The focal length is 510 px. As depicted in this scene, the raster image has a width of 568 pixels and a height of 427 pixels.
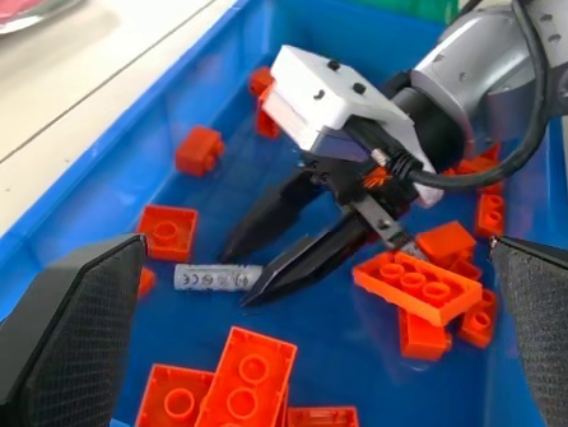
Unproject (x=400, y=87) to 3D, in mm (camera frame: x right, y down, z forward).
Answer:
(61, -66, 262)

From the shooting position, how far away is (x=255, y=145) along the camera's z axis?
1.107 feet

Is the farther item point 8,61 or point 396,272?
point 8,61

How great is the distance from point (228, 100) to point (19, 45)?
18.9cm

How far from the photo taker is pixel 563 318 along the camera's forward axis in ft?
0.26

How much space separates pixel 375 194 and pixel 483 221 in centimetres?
8.3

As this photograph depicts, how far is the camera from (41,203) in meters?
0.21

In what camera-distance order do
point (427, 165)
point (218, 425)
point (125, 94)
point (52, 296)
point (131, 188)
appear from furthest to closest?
point (125, 94)
point (131, 188)
point (427, 165)
point (218, 425)
point (52, 296)

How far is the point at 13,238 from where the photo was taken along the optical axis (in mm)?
199

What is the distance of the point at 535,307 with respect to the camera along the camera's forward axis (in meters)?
0.09

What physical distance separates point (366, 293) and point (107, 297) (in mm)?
199

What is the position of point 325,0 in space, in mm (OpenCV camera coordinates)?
(32, -164, 385)

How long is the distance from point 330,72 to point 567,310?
161 millimetres

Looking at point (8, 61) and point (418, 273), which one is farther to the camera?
point (8, 61)

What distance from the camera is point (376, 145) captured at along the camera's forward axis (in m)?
0.21

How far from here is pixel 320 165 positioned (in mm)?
252

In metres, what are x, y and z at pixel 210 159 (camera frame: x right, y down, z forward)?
(-0.045, -0.033, 0.313)

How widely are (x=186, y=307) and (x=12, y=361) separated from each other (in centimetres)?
19.2

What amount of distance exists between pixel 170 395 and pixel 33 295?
0.15 metres

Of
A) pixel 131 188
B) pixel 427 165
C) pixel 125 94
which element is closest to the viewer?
pixel 427 165

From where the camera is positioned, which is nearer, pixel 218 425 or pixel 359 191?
pixel 218 425

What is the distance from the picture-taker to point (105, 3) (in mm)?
464

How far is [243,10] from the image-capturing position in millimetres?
359
